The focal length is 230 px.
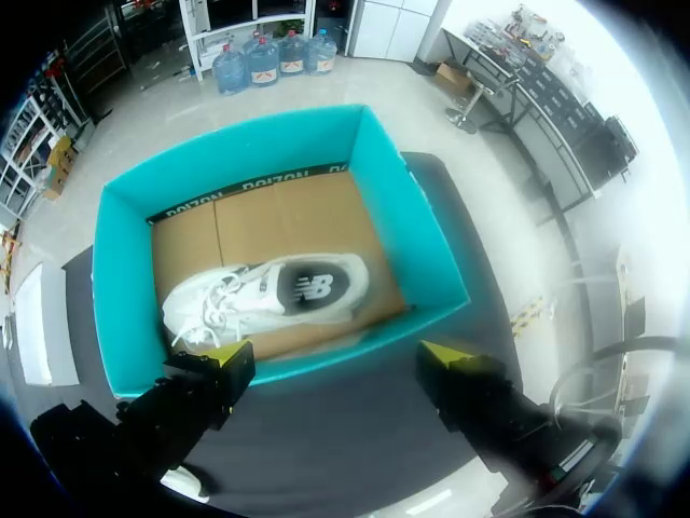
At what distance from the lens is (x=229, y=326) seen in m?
0.232

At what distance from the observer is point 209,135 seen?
0.731 feet

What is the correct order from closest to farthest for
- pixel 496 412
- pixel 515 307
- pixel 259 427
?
1. pixel 496 412
2. pixel 259 427
3. pixel 515 307

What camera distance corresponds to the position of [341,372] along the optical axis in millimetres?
311

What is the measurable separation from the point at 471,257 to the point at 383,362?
0.862 ft

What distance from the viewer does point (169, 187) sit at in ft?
0.873

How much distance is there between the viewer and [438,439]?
292mm

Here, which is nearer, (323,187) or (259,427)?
(259,427)

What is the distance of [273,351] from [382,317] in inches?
6.62

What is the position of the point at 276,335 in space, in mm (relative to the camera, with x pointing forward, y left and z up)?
(309, 89, -106)

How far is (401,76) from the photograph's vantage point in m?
1.822

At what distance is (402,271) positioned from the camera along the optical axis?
32.5 centimetres

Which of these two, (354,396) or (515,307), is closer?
(354,396)

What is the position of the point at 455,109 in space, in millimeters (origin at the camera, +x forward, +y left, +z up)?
(1724, -1202, 1556)

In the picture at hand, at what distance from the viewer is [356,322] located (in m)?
0.327

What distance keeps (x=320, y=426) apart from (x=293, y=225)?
32.6 cm

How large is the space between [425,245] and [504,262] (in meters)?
1.545
